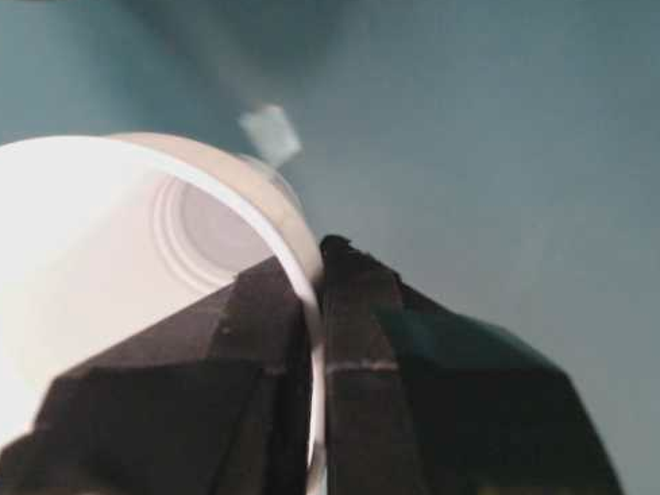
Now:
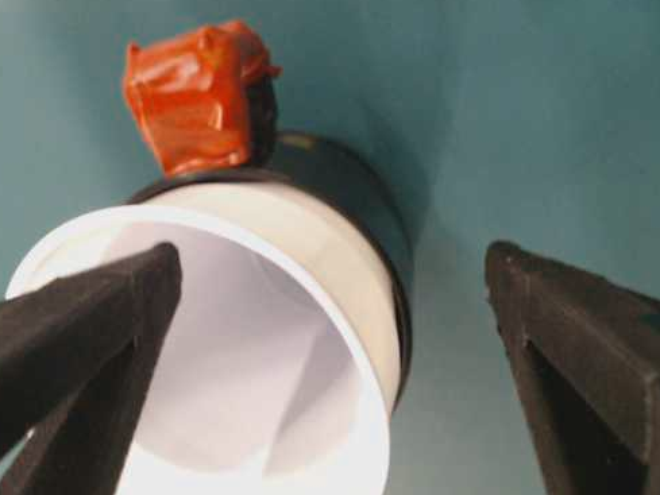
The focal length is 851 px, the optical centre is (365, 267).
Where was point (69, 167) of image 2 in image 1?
out of view
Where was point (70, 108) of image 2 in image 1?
out of view
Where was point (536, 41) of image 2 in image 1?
out of view
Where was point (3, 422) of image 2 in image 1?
on the gripper
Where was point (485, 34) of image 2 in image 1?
out of view
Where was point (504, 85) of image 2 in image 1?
out of view
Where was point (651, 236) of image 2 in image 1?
out of view
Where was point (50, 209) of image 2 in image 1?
out of view
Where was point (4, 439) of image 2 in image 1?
on the gripper
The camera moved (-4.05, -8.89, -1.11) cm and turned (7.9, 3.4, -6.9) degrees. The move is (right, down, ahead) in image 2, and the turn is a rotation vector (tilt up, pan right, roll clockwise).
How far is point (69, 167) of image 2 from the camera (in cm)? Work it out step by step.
In image 1: out of view, so can't triangulate
Estimated depth ≈ 23.3 cm
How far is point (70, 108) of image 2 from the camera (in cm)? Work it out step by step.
In image 1: out of view, so can't triangulate
Estimated depth ≈ 22.8 cm
